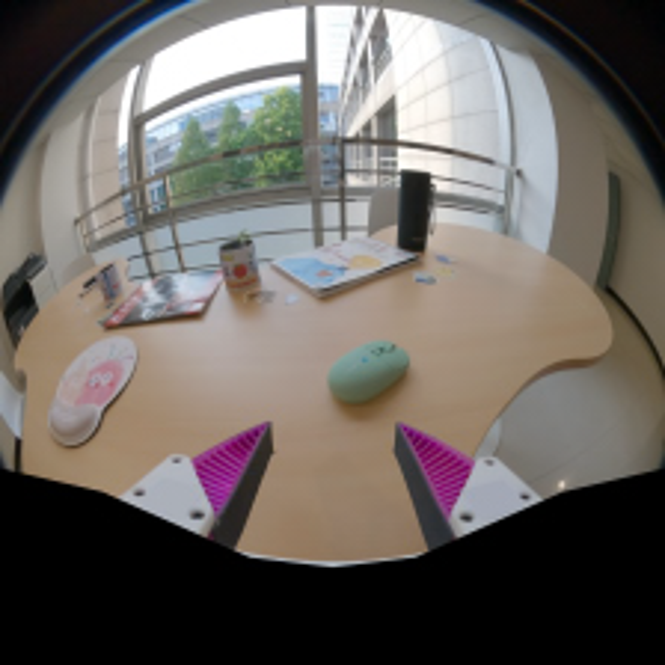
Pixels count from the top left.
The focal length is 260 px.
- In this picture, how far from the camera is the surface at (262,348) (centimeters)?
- About 34.0 centimeters.
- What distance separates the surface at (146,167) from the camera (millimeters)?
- About 1355 millimeters.
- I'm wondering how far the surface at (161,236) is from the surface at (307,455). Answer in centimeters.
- About 226.1 centimeters.
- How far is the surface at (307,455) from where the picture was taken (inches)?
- About 8.6 inches.
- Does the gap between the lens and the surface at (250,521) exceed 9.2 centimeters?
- Yes.
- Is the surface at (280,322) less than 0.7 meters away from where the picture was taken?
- Yes.
